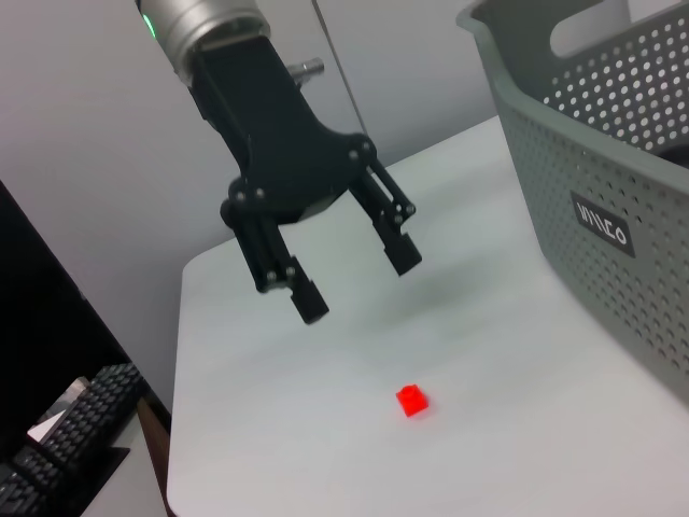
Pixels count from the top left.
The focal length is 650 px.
**Question:** what is distance of the spot at pixel (629, 309) to the camera
In mm, please. Number only.
**Answer:** 357

**Question:** What distance separates the spot at pixel (195, 443) from the camera? In mm, please. Number only.
**Answer:** 504

**Question:** What's the as-the-crow-flies distance from the spot at pixel (193, 214) to the spot at pixel (264, 259)? In mm, please. Number only.
**Answer:** 480

**Question:** Tell me how far into the scene the spot at pixel (193, 214) sits, measured from the camera. In mm, please. Number only.
**Answer:** 809

